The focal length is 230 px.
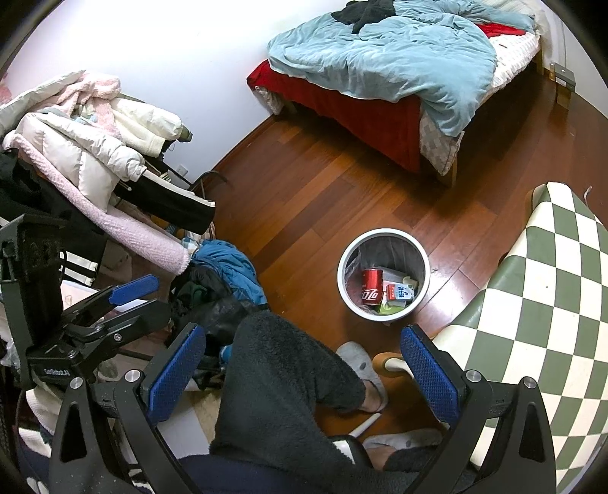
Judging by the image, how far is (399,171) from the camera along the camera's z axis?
0.97 m

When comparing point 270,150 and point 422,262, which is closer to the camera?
point 422,262

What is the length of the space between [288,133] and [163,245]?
1.22 meters

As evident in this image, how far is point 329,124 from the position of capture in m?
1.34

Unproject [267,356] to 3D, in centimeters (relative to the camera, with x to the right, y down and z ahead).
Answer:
(-6.6, 18.7, 41.6)

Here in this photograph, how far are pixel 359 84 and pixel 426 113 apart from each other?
27.4cm

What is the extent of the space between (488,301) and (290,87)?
1.43m

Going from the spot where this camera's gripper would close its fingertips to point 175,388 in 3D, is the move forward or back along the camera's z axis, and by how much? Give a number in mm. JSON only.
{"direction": "back", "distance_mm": 56}

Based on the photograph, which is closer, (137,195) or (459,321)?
(459,321)

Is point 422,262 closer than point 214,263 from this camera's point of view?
Yes

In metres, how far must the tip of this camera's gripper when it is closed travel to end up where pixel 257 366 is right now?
0.33

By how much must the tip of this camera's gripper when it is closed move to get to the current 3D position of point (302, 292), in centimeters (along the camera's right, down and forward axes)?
(0.1, 10.4, 83.4)

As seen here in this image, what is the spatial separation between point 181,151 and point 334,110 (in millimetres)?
1173

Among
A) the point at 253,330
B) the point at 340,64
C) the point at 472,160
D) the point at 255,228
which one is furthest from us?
the point at 255,228

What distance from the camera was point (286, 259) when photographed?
1068 mm

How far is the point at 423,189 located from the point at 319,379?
84.5 cm

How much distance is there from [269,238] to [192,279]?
0.47 m

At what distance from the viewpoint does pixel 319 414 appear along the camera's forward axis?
0.72 metres

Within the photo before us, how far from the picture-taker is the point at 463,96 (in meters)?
0.40

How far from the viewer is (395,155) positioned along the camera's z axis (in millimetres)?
862

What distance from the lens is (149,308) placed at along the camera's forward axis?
114mm

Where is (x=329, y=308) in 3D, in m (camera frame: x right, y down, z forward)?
(0.105, 0.193, 0.882)

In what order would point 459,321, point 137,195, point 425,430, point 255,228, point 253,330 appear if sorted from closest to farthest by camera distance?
point 459,321
point 253,330
point 425,430
point 137,195
point 255,228

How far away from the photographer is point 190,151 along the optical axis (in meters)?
1.51

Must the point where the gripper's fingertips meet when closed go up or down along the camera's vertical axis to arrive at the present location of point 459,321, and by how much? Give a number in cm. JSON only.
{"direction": "down", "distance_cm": 6.7}

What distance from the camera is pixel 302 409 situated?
35.3cm

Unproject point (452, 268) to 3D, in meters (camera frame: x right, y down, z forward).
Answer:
(0.537, 0.038, 0.714)
